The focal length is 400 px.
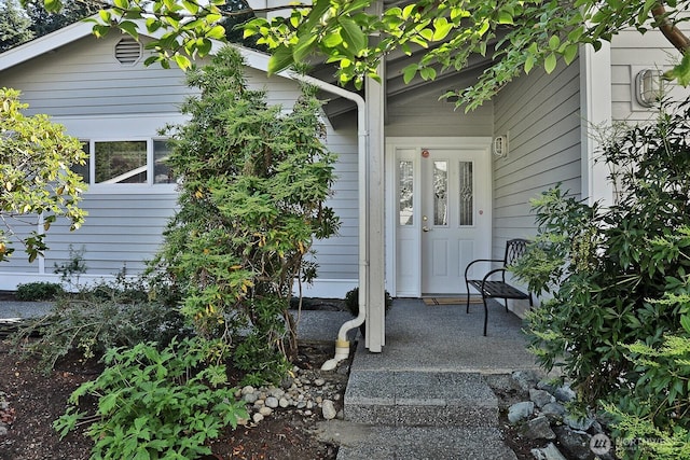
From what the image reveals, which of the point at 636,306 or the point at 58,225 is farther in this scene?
the point at 58,225

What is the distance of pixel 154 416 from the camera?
1.83 meters

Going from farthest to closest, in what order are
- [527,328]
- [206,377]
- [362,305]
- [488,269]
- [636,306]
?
[488,269] → [362,305] → [206,377] → [527,328] → [636,306]

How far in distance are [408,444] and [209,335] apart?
1.32 m

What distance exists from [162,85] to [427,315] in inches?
175

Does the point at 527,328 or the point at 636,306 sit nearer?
the point at 636,306

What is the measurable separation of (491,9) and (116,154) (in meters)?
5.18

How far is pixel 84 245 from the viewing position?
17.9 ft

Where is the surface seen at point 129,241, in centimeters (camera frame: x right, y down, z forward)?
(-292, 16, 541)

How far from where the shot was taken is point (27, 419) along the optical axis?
2160 millimetres

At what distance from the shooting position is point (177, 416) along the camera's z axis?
1860 millimetres

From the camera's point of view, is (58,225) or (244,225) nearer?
(244,225)

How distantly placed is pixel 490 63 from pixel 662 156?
3190mm

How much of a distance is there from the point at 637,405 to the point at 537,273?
58 centimetres

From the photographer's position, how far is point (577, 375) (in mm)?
1586

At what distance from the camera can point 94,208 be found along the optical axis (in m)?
5.41

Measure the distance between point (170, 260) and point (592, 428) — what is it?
102 inches

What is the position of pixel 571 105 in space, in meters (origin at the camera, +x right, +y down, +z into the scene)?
(1.70, -0.94, 2.99)

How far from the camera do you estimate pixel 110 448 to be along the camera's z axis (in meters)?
1.68

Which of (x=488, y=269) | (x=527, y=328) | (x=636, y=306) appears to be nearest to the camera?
(x=636, y=306)

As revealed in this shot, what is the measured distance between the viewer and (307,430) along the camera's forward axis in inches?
87.5

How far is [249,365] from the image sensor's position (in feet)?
8.30

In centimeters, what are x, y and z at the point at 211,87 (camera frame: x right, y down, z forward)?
(-88, -94, 263)
